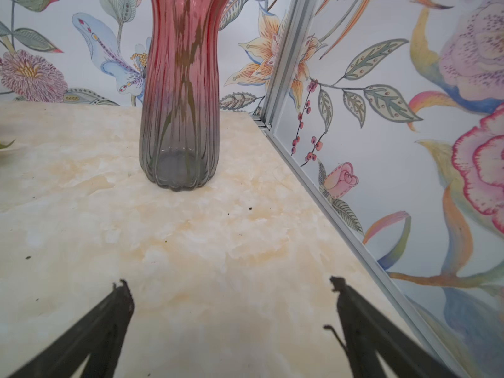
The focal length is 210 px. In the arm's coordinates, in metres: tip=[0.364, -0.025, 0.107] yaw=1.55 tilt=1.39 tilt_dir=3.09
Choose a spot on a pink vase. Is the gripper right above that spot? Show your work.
Pink vase: at (180, 120)
Where the gripper would land: (210, 368)
Error right in the image ≈ -0.060 m
Error up in the image ≈ 0.172 m
Image right, in the arm's axes = (cos(yaw), sin(yaw)) = (cos(1.55), sin(1.55)) = (0.021, 1.000)
Image up, in the arm's axes = (-sin(yaw), cos(yaw)) = (-1.000, 0.021)
Move = error right × image right + error up × image up = -0.060 × (0.021, 1.000) + 0.172 × (-1.000, 0.021) = (-0.173, -0.056) m
Target = tip + move = (0.364, -0.025) + (-0.173, -0.056) = (0.191, -0.081) m
Length of the move = √((-0.173)² + (-0.056)²) = 0.182 m
Lined up (within 0.02 m)? 0.182 ≥ 0.02, so no
